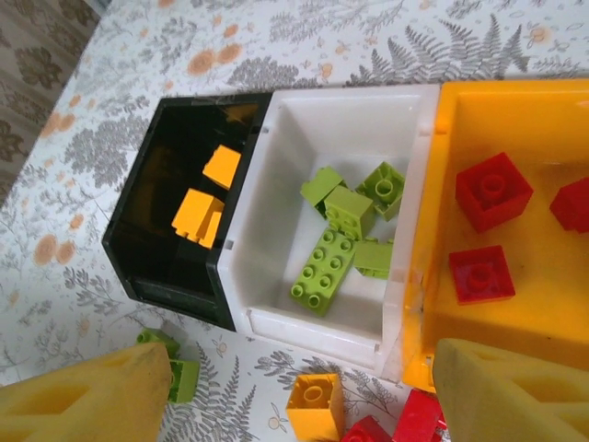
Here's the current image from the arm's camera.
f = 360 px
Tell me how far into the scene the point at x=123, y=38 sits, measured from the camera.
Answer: 552 millimetres.
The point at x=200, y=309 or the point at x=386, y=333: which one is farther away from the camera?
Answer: The point at x=200, y=309.
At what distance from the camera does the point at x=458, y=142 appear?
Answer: 235 millimetres.
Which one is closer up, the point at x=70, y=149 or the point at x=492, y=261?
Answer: The point at x=492, y=261.
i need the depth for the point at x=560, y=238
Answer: 233 millimetres.
